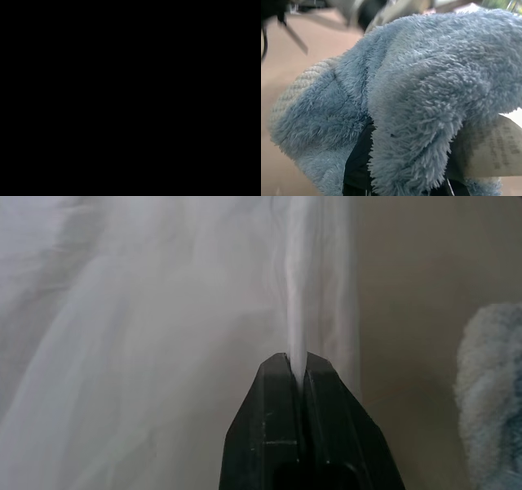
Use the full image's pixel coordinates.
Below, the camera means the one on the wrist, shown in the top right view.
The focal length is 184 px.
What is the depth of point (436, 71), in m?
0.054
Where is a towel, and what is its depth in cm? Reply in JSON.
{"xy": [410, 94], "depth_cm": 5.5}
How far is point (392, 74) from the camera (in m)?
0.061
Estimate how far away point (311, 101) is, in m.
0.083
